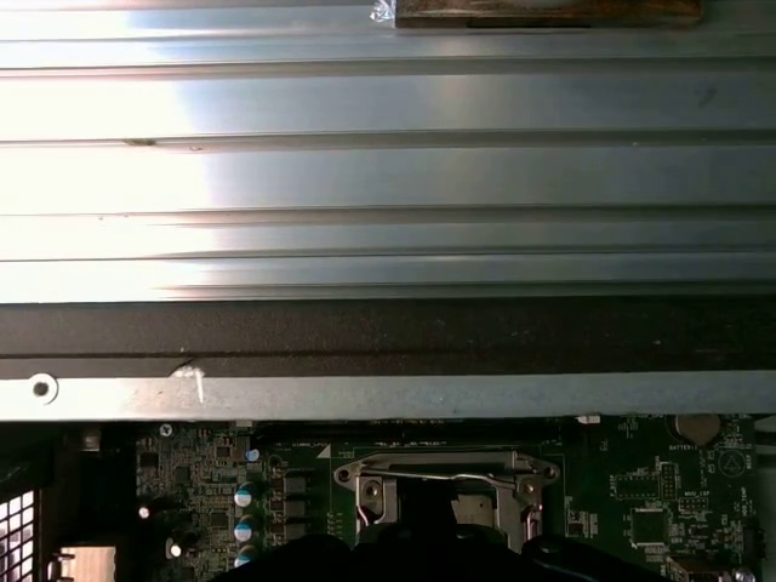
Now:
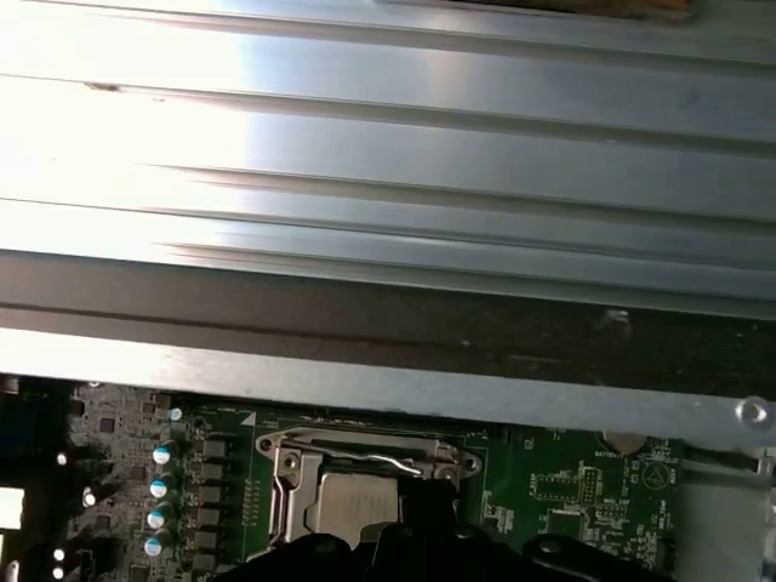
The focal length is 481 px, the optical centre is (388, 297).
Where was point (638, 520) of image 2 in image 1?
[721, 510]
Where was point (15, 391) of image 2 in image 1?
[94, 448]
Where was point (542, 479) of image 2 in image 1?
[621, 479]
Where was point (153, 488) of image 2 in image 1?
[237, 532]
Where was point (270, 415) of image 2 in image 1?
[346, 445]
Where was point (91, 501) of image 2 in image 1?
[177, 552]
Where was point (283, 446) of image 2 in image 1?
[362, 475]
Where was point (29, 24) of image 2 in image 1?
[68, 91]
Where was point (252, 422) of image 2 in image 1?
[328, 454]
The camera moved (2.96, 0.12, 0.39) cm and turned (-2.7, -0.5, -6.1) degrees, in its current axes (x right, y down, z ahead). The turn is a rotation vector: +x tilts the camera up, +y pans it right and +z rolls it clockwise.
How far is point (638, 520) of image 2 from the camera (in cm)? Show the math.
Same point in image 1: (721, 510)
Lens distortion: small
Corrected for the turn = (721, 510) rotated by (2.7, 0.5, 6.1) degrees = (697, 518)
Shift in x = 697 - 638 = 59 px
Pixels from centre = 697 - 388 = 309 px
Depth = (focal length · move right - pixels from centre · move ahead) / shift = (481 · 2.96 - 309 · 0.39) / 59 = (1423.76 - 120.51) / 59 = 1303.25 / 59 = 22.1 cm
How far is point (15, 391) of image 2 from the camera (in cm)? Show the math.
Same point in image 1: (94, 448)
Lens distortion: small
Corrected for the turn = (94, 448) rotated by (2.7, 0.5, 6.1) degrees = (90, 392)
Shift in x = 90 - 15 = 75 px
Pixels from centre = 90 - 388 = -298 px
Depth = (focal length · move right - pixels from centre · move ahead) / shift = (481 · 2.96 - (-298) · 0.39) / 75 = (1423.76 - (-116.22)) / 75 = 1539.98 / 75 = 20.5 cm
